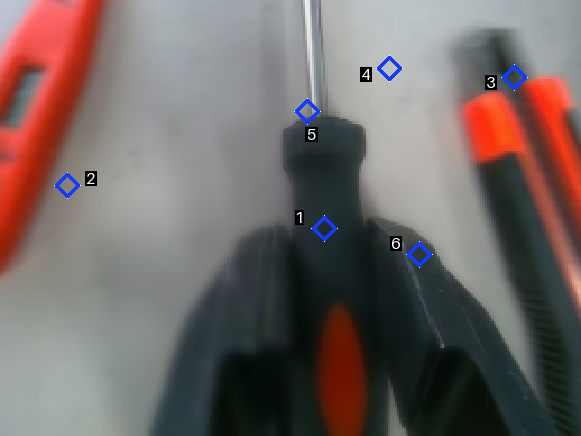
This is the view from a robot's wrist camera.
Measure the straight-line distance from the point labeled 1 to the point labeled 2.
Approximately 7.2cm.
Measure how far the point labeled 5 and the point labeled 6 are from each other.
I get 5.9cm.
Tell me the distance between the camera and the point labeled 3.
The point labeled 3 sits about 11.1cm away.
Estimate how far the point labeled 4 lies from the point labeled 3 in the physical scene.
Looks like 3.9cm.
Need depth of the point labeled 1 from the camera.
That's 8.5cm.
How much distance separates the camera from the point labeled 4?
Roughly 11.1cm from the viewpoint.
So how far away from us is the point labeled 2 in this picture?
9.9cm.
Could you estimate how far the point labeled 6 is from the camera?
The point labeled 6 sits about 7.1cm away.
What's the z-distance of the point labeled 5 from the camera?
10.9cm or so.
